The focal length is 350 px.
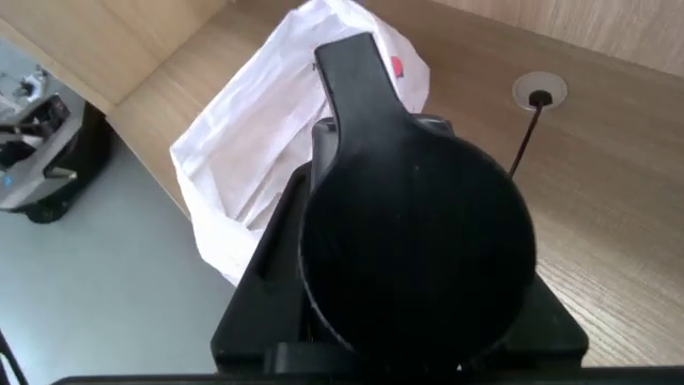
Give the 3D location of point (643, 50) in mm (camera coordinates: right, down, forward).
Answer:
(307, -141, 350)

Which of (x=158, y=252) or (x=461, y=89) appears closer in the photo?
(x=461, y=89)

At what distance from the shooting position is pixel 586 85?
1.357 feet

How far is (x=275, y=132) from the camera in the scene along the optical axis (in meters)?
0.47

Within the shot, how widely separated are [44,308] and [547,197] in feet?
5.88

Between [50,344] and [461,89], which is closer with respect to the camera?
[461,89]

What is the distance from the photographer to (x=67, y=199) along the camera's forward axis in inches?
62.53

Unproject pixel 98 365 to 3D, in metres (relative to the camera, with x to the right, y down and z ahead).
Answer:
(-0.849, 0.615, 1.209)

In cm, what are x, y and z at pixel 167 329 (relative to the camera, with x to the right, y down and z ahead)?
(-60.6, 48.8, 120.8)

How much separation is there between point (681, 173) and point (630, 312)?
0.15m

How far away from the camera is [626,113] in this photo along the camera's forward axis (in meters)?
0.38

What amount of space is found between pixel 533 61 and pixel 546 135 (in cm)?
11.8

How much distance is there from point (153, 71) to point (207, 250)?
0.43 m

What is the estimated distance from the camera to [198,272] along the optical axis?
127.7 centimetres

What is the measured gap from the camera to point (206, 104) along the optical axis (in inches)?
22.32

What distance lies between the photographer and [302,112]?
0.48m

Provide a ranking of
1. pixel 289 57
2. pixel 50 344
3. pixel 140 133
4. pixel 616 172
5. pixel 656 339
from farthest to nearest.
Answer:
pixel 50 344 > pixel 140 133 > pixel 289 57 > pixel 616 172 > pixel 656 339

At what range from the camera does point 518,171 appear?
384 millimetres

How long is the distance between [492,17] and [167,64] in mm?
557

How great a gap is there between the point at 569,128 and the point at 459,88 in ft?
0.46

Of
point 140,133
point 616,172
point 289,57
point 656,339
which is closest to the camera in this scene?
point 656,339

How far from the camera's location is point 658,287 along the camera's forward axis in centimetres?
30.1

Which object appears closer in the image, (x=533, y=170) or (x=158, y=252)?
(x=533, y=170)
